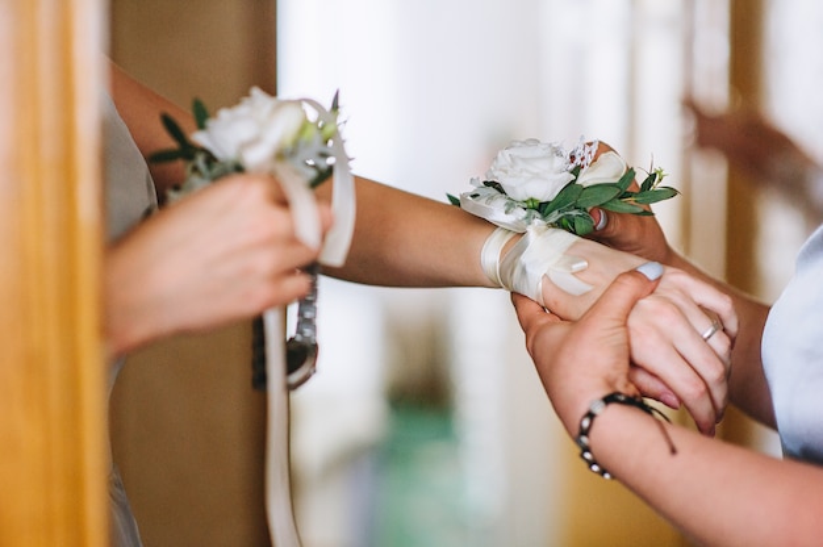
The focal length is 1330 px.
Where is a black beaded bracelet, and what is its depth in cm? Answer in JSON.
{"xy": [600, 409], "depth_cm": 79.0}
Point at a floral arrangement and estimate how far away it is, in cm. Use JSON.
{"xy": [559, 187], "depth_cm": 87.8}
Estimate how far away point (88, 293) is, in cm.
62.6
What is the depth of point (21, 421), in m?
0.618
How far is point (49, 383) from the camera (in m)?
0.620
